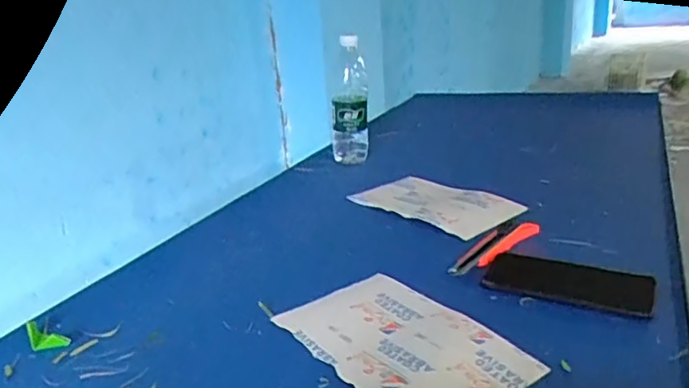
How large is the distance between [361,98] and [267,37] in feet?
4.068

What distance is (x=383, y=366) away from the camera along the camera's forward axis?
49.7 centimetres

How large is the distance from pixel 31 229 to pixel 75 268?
6.63 inches

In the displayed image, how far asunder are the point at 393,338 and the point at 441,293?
3.77 inches

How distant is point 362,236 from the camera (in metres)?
0.798

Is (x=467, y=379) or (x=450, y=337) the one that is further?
(x=450, y=337)

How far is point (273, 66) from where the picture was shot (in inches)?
87.82

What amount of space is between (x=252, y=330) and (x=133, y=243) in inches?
57.84

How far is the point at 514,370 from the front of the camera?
48.7 cm

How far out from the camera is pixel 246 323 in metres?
0.585

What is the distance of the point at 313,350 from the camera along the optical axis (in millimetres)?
536

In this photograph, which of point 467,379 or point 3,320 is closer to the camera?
point 467,379

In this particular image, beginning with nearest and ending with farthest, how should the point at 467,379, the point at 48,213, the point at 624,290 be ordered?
1. the point at 467,379
2. the point at 624,290
3. the point at 48,213

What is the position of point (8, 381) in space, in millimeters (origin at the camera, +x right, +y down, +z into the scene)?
(-300, 167, 516)

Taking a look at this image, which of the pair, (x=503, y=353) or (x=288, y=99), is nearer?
(x=503, y=353)

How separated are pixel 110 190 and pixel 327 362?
1543mm

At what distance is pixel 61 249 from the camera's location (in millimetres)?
1594

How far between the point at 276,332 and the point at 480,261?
0.836 feet

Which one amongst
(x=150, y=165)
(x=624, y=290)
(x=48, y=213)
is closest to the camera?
(x=624, y=290)

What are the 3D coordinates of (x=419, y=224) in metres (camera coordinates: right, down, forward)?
(0.105, 0.043, 0.803)

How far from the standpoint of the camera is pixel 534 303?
0.580 m

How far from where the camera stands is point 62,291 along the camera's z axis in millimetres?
1572

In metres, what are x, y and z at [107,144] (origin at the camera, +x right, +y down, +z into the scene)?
(-0.813, -0.171, 1.982)
